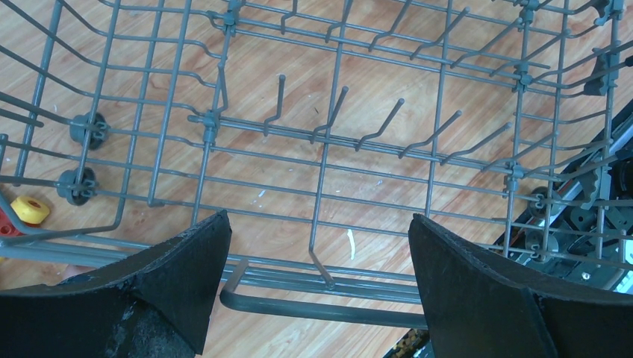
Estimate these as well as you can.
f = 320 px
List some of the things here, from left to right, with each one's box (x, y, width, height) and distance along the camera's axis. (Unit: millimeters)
1. red plastic part: [0, 210, 24, 27]; 277 mm
2. yellow plastic part: [11, 196, 39, 28]; 283 mm

